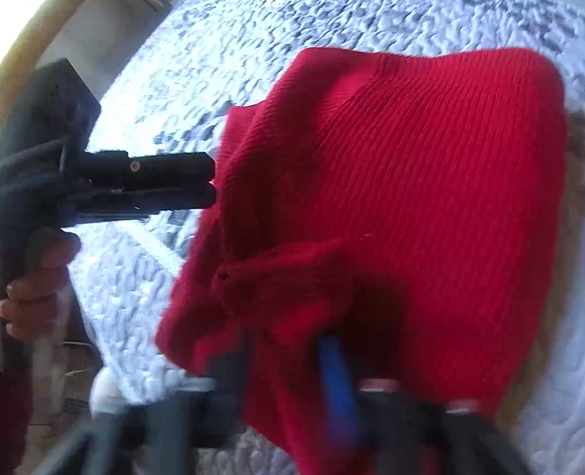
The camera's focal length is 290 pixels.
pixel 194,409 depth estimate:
6.3 centimeters
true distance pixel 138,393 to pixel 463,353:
27.7 centimeters
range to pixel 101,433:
4.9 centimeters
